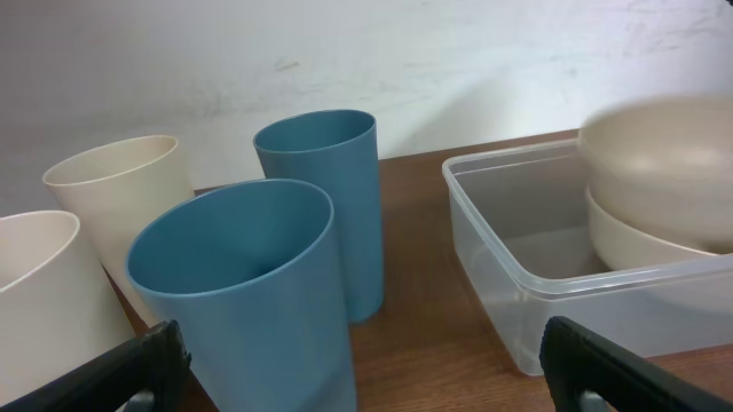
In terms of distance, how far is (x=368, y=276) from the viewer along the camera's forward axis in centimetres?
31.0

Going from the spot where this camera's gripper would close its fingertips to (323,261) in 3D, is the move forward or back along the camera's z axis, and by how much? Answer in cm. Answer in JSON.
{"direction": "forward", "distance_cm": 6.8}

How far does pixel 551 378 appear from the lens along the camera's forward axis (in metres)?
0.092

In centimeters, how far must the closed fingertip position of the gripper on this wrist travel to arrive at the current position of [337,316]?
9.4

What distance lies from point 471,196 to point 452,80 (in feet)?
0.975

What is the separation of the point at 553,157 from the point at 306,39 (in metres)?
0.381

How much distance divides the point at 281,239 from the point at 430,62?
453mm

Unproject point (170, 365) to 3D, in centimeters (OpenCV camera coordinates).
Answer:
(-4.7, 3.8, 8.8)

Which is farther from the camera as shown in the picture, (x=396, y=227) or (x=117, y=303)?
(x=396, y=227)

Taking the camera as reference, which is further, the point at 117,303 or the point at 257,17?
the point at 257,17

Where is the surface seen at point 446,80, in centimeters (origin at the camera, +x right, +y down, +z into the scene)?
(12.5, -20.2, 59.4)

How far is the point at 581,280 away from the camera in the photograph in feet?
0.699

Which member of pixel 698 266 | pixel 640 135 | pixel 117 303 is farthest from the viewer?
pixel 640 135

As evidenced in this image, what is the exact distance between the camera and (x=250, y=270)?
0.235 meters

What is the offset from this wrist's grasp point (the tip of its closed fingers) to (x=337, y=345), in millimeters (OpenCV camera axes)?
(-15, 38, 97)

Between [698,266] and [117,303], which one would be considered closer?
[698,266]

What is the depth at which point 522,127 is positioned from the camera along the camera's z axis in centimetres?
64.7

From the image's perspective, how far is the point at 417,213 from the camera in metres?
0.471

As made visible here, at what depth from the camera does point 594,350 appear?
0.075 meters

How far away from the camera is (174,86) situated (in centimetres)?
55.1

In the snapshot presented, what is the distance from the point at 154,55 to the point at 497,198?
508 millimetres

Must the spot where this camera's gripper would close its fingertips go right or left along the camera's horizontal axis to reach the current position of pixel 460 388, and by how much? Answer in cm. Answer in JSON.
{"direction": "right", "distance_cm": 6.7}

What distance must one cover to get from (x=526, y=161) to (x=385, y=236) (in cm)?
17.2

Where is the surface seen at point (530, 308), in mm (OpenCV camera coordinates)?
(99, 62, 225)

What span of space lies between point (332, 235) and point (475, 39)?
1.693 feet

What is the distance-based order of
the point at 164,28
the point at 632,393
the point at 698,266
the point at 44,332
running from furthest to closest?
the point at 164,28 > the point at 698,266 > the point at 44,332 > the point at 632,393

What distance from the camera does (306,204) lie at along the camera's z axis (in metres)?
0.204
